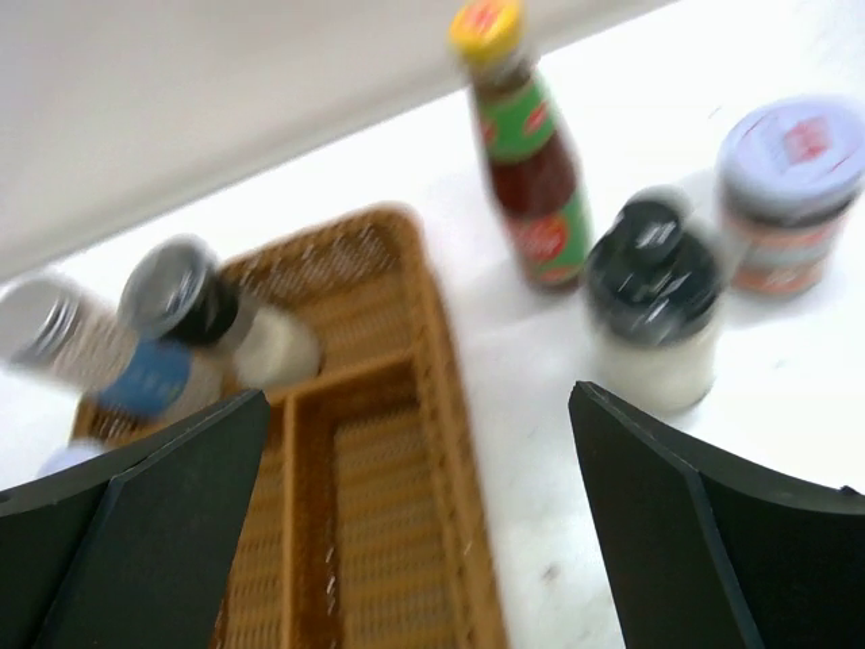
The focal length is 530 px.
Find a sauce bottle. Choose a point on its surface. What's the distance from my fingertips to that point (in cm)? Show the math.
Where the fingertips would meet: at (416, 398), depth ≈ 14.9 cm
Sauce bottle: at (530, 161), depth ≈ 27.0 cm
Ahead = object depth − fingertip depth = 27.0 − 14.9 = 12.1 cm
Right of the fingertips ≈ 5.4 cm
Down from the fingertips ≈ -10.4 cm
Total distance = √(ahead² + right² + down²) = √(12.1² + 5.4² + (-10.4)²) = 16.8 cm
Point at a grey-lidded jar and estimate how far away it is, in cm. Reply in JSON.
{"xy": [179, 300], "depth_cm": 29.2}
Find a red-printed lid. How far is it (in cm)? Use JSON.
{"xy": [791, 158], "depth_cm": 24.6}
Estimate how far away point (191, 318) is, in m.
0.30
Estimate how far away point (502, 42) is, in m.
0.22
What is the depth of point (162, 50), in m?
0.47
